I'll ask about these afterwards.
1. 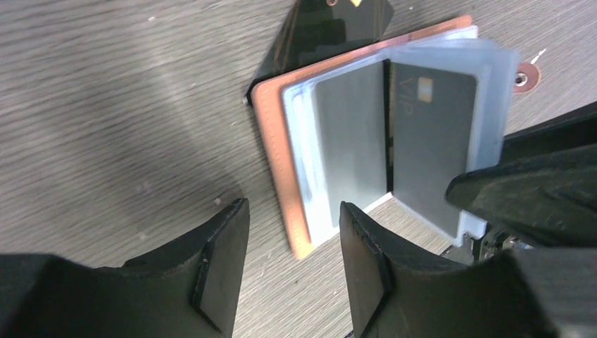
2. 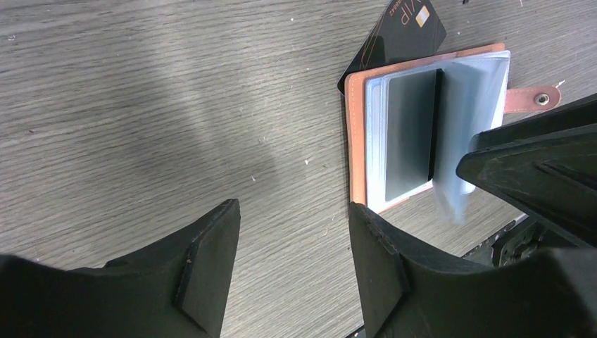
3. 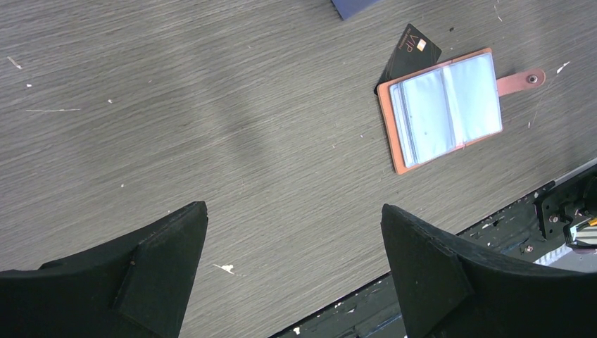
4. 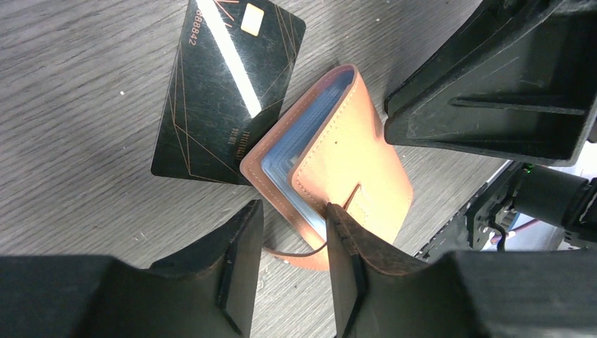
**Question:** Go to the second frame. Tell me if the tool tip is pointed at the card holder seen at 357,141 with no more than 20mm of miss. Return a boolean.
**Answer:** False

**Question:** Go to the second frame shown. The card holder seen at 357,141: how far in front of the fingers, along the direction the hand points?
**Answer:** 55mm

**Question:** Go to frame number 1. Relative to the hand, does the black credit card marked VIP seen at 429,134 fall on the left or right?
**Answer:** Right

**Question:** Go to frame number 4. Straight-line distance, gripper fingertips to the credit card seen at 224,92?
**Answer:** 62mm

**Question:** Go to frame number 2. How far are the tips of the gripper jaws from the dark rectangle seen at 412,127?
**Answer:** 114mm

